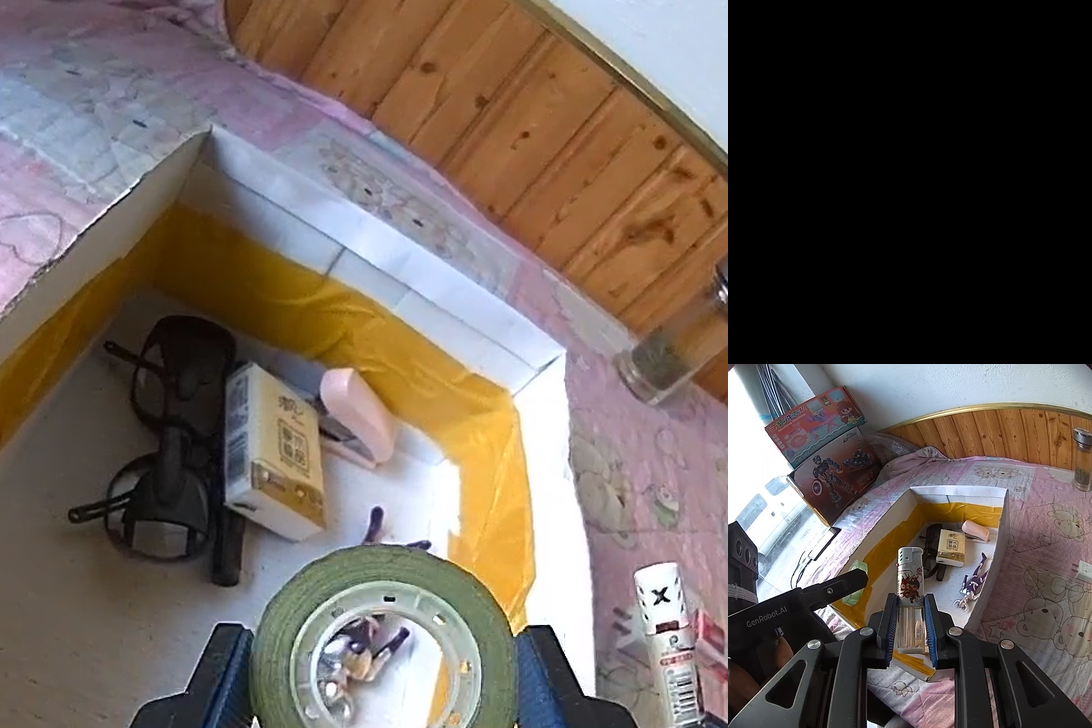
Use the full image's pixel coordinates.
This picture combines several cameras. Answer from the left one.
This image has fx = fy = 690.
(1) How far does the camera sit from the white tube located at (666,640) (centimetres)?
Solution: 14.0 centimetres
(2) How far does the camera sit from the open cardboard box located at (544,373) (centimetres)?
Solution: 36.4 centimetres
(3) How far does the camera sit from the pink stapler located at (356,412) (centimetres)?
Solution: 37.1 centimetres
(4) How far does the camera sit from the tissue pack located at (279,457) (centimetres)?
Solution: 31.9 centimetres
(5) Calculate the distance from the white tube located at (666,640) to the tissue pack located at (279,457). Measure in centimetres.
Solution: 21.5 centimetres
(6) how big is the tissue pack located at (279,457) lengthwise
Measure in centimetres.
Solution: 7.9 centimetres
